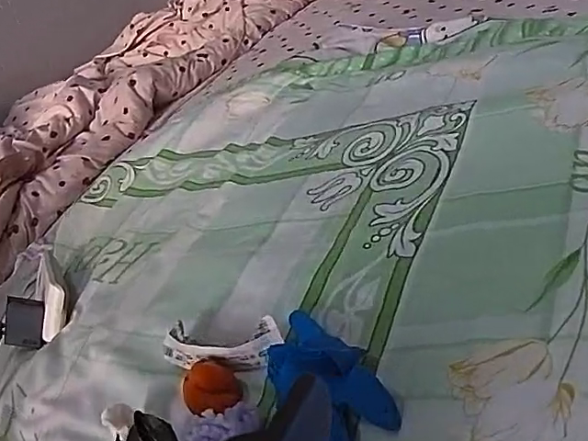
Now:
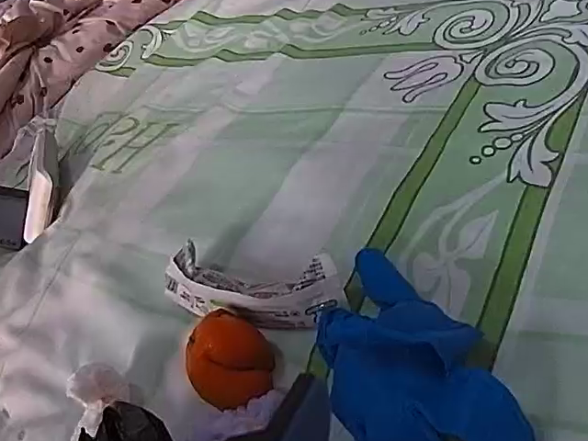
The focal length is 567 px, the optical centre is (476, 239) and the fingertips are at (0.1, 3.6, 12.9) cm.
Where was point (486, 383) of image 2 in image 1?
[368, 379]
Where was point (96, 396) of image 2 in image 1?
[123, 423]
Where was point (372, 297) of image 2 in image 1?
[300, 339]
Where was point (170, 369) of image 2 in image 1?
[172, 406]
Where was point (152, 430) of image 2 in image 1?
[164, 427]
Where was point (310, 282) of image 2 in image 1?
[260, 334]
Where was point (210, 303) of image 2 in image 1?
[196, 358]
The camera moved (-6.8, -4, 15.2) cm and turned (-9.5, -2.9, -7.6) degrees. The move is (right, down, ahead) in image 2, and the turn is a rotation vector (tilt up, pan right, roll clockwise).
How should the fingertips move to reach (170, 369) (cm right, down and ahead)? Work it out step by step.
Same point in image 1: (172, 406)
Lens distortion: too large to triangulate
Depth by eye: about 29.8 cm
Right of the camera: about -18.4 cm
Down from the camera: about 7.8 cm
From the fingertips = (right, down, depth) - fingertips = (-18.4, 7.8, 29.8) - (0.1, 3.6, 12.9) = (-18.5, 4.2, 16.9) cm
Between the fingers? no
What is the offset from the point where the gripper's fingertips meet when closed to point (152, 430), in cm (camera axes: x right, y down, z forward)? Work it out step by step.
Same point in image 1: (164, 427)
Lens distortion: large, but it has little effect on this depth
With the camera's turn undone = (164, 427) rotated by (9.5, 2.9, 7.6) degrees = (195, 286)
Disparity in y = 286 - 430 = -144 px
Pixels from centre = 286 - 239 = 47 px
Depth = (focal length * move down - pixels from centre * move ahead) / disparity = (567 * (-4) - 47 * 15.2) / (-144) = (-2268 - 714.4) / (-144) = -2982.4 / (-144) = 20.7 cm
Right of the camera: about -14.2 cm
Down from the camera: about 8.3 cm
From the fingertips = (right, down, depth) - fingertips = (-14.2, 8.3, 20.7) - (0.1, 3.6, 12.9) = (-14.3, 4.7, 7.8) cm
Between the fingers? no
